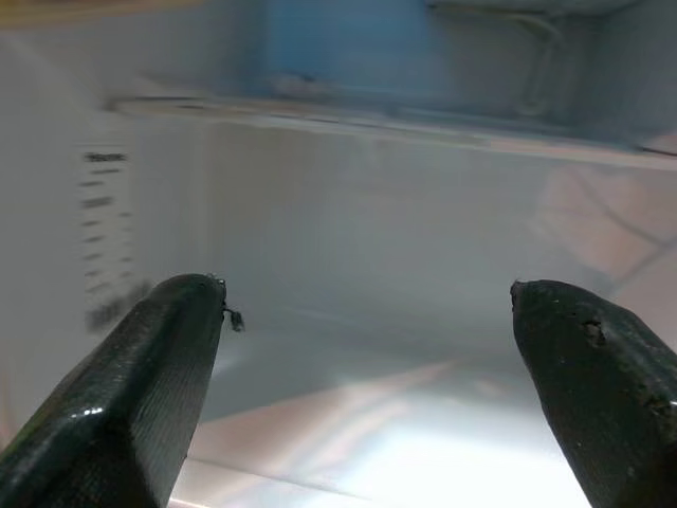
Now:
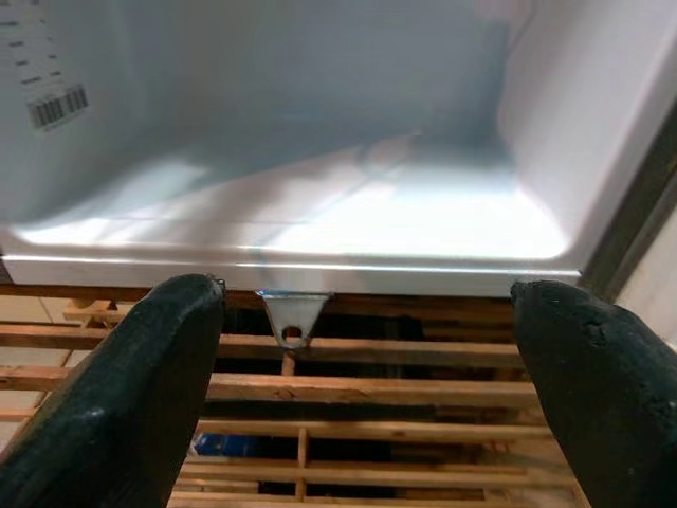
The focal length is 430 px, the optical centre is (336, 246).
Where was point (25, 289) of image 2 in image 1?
out of view
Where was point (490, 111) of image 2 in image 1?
hidden
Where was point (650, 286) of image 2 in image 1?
out of view
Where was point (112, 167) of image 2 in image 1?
hidden
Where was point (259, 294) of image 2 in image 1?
out of view
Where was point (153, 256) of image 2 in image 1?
out of view
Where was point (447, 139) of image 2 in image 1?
[528, 379]
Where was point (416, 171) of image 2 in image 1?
[492, 426]
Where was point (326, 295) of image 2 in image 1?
out of view
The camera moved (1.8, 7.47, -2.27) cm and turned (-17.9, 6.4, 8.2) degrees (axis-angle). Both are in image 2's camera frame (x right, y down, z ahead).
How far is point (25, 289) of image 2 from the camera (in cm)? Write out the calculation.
Match in image 1: out of view, so can't triangulate
Depth ≈ 28.5 cm
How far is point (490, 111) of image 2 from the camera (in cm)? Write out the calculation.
Match in image 1: hidden, so can't triangulate
Depth ≈ 38.7 cm
